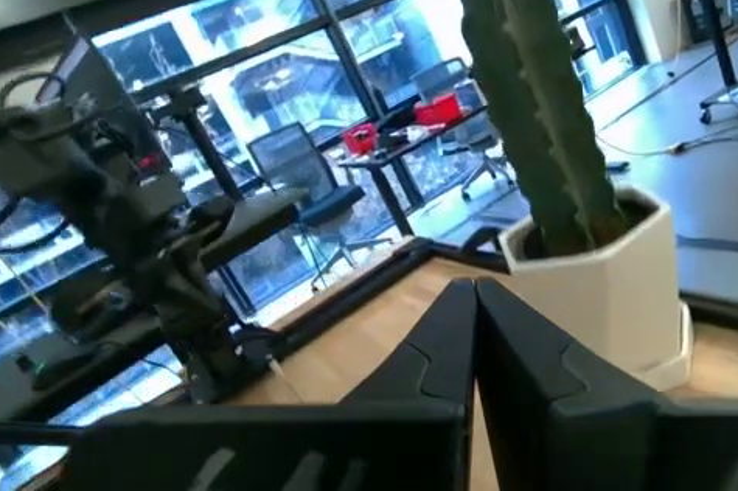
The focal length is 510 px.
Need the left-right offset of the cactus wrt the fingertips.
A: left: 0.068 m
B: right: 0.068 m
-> B: right: 0.068 m
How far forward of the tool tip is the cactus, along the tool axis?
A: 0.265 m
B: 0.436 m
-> A: 0.265 m
